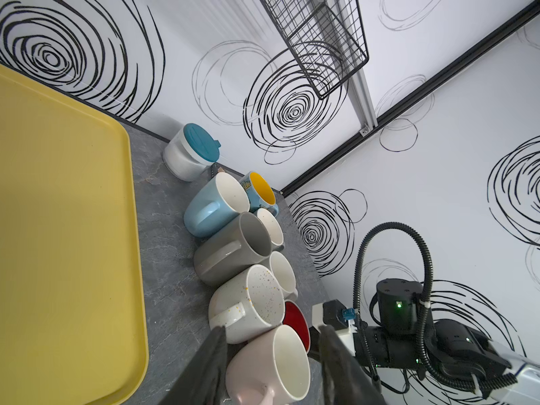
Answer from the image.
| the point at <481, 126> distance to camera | 67.8 cm |
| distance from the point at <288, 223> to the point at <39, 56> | 68.2 cm |
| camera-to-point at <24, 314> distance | 20.2 cm |
